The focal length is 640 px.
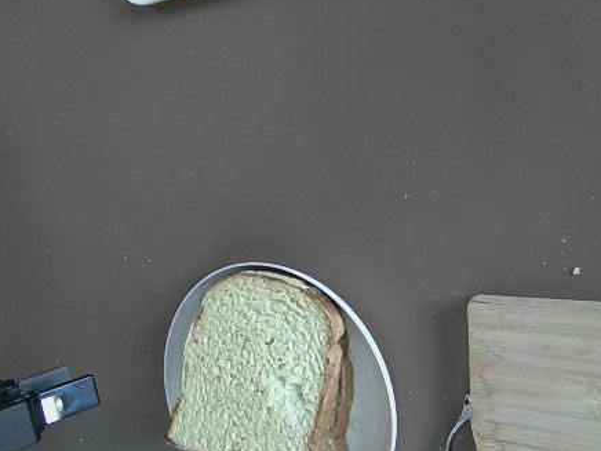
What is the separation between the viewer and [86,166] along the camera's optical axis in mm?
574

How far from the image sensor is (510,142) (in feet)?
1.241

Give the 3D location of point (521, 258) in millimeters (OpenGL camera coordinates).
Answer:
(130, -20, -381)

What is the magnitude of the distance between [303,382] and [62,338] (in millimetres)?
308

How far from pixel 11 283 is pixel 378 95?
0.444 meters

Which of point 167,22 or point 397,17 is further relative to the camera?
point 167,22

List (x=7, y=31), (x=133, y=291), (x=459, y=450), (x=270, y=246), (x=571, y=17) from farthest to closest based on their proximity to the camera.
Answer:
1. (x=7, y=31)
2. (x=133, y=291)
3. (x=270, y=246)
4. (x=459, y=450)
5. (x=571, y=17)

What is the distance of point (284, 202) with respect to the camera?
466 mm

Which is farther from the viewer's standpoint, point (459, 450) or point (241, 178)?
point (241, 178)

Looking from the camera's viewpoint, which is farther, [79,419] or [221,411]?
[79,419]

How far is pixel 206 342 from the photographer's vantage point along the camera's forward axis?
1.473ft

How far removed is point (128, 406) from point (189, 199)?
0.681 ft

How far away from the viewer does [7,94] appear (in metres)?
0.623

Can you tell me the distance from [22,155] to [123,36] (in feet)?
0.579

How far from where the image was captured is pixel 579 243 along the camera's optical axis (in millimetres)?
364

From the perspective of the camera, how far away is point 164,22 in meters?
0.508

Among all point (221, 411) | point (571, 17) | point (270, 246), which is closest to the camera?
point (571, 17)

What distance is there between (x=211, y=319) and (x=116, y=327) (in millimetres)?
168

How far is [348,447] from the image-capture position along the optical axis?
0.450m

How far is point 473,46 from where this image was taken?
1.260ft

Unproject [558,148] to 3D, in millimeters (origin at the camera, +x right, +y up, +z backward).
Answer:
(145, 43, -365)

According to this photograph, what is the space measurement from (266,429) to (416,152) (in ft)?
0.689

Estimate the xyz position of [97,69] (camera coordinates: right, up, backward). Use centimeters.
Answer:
(-17.8, 13.6, -55.3)
